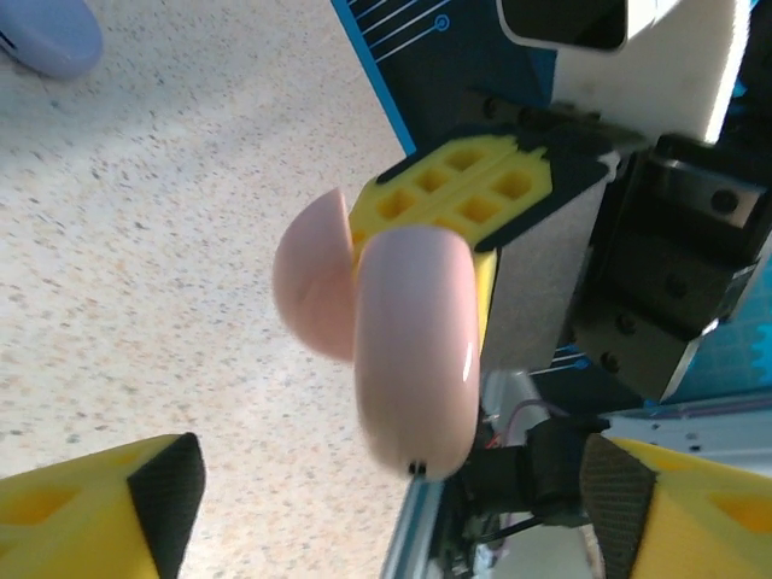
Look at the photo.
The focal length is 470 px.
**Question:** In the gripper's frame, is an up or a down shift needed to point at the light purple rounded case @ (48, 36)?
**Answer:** up

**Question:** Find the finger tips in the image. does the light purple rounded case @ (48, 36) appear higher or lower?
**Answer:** higher

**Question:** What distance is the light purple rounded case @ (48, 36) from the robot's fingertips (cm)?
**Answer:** 24.8 cm

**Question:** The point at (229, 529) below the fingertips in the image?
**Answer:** yes

